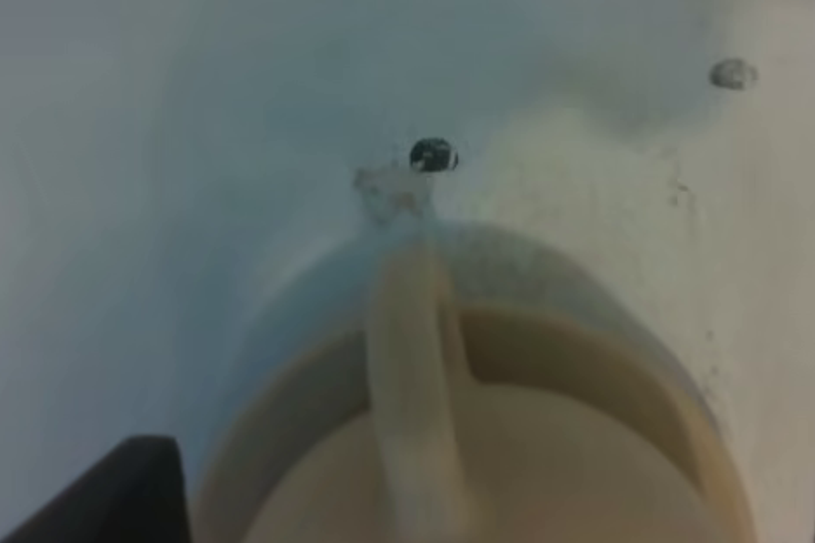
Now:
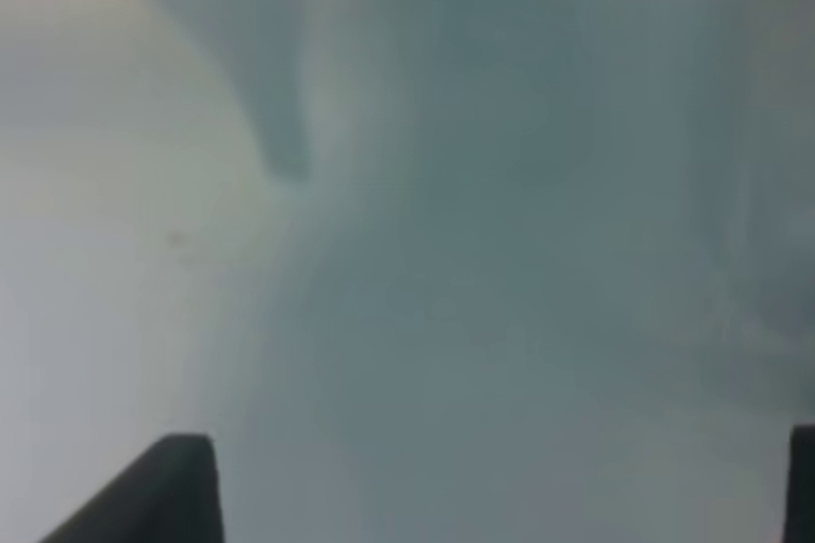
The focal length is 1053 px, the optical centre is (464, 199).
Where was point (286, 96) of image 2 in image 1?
out of view
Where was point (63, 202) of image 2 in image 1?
out of view
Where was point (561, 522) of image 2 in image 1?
out of view
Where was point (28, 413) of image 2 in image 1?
out of view
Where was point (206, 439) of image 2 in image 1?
on the gripper
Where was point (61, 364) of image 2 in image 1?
out of view
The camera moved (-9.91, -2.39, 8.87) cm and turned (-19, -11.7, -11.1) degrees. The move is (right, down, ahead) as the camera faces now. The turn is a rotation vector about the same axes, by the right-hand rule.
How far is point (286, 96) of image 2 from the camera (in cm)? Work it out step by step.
Match in image 1: out of view, so can't triangulate
Depth by eye ≈ 16.0 cm
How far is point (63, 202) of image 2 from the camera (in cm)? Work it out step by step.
Match in image 1: out of view, so can't triangulate
Depth by eye ≈ 18.1 cm
